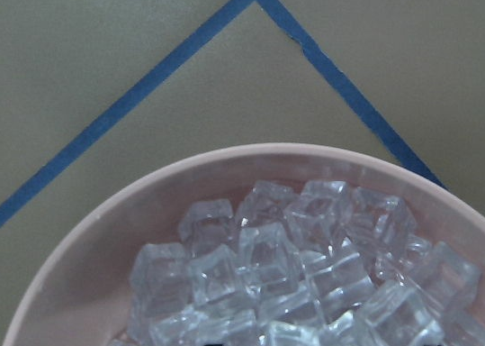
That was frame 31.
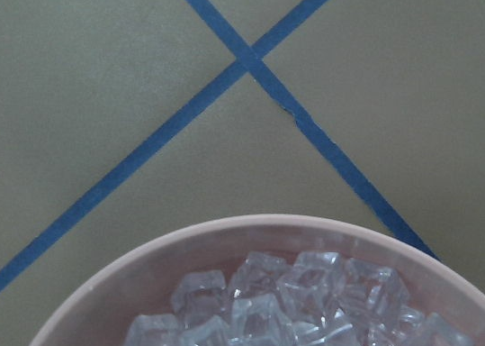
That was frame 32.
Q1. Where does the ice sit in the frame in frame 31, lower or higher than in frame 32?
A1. Higher

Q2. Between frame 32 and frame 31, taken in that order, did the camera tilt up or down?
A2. Down

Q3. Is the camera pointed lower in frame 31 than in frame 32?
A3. Yes

